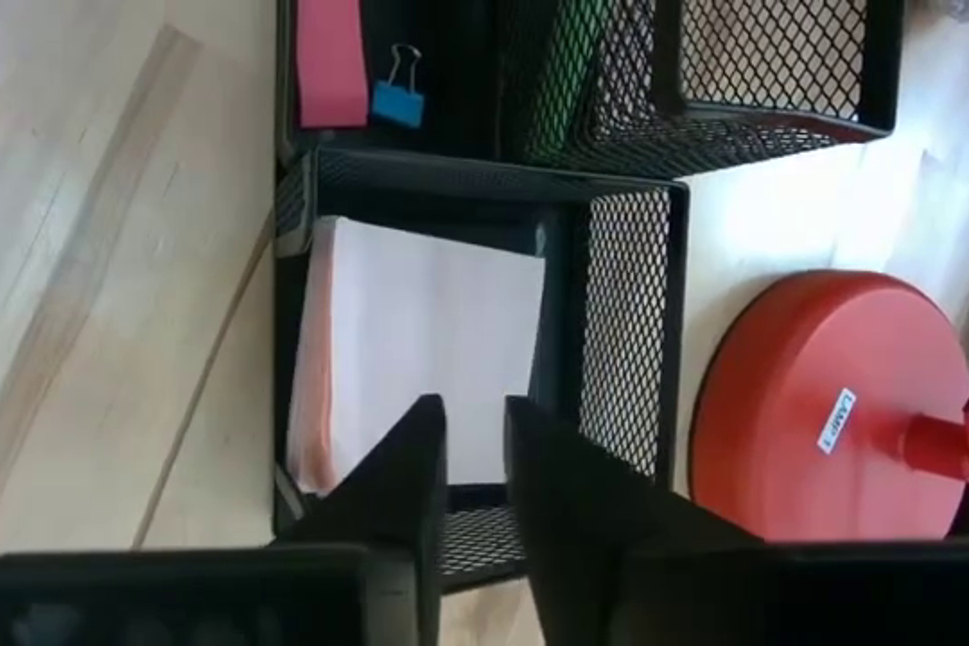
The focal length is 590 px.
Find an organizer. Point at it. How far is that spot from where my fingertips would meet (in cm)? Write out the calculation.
Where the fingertips would meet: at (489, 420), depth ≈ 10.9 cm
Organizer: at (663, 88), depth ≈ 10.5 cm
Forward = object depth − fingertip depth = 10.5 − 10.9 = -0.4 cm
Right of the fingertips ≈ 3.1 cm
Down from the fingertips ≈ -6.0 cm
Distance = √(forward² + right² + down²) = √((-0.4)² + 3.1² + (-6.0)²) = 6.8 cm
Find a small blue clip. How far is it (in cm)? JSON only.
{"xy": [395, 101], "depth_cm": 16.9}
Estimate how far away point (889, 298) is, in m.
0.240
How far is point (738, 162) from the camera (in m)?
0.137
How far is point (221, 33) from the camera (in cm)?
16.2
